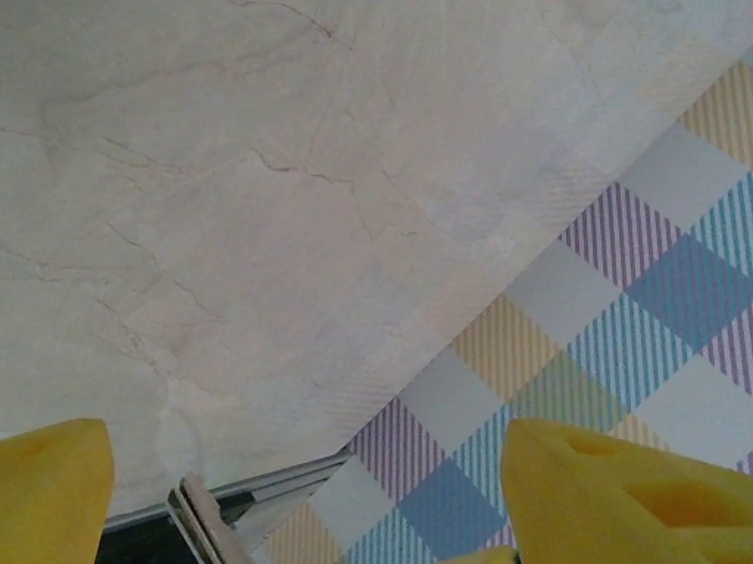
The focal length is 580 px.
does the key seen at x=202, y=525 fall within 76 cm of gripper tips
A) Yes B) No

A

